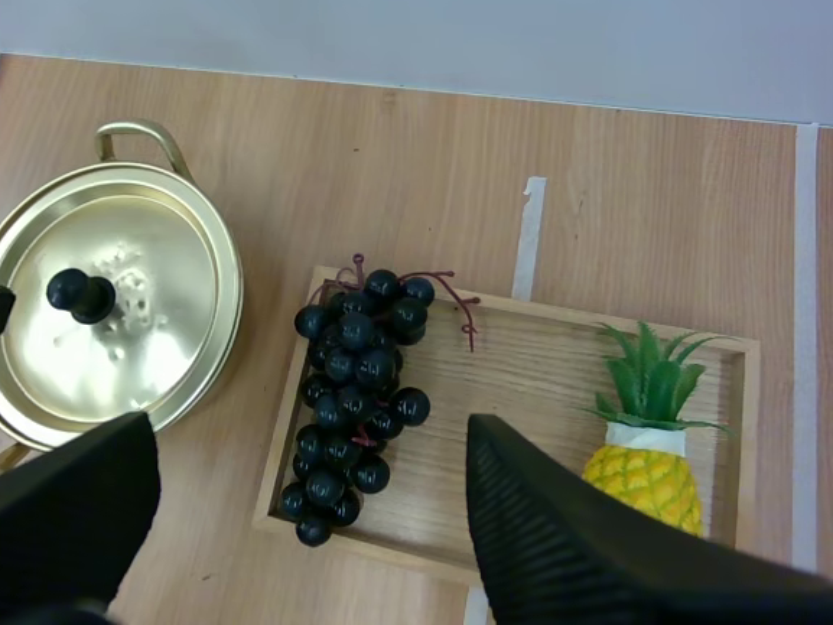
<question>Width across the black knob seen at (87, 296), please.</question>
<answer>2.2 centimetres</answer>
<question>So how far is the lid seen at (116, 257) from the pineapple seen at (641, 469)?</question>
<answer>30.3 centimetres</answer>
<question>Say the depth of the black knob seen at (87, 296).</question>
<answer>29.8 centimetres</answer>
